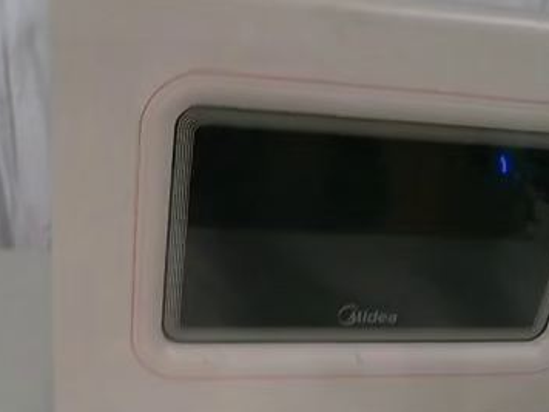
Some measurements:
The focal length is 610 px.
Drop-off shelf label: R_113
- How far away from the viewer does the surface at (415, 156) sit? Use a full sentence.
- The camera is separated from the surface at (415, 156) by 0.310 meters.
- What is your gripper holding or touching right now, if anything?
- Nothing that I can see
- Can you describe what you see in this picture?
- A close view of a pale Midea appliance with a dark, glossy rounded panel framed by a thin pink line, and a small blue light at its upper right.
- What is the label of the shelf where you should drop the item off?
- The drop-off shelf label is R_113.
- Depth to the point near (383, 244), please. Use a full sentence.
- In camera coordinates, the point near (383, 244) has a depth of 0.328 meters.
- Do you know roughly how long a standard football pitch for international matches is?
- About 100 to 110 metres
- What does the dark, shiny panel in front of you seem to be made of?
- Glass or glossy plastic
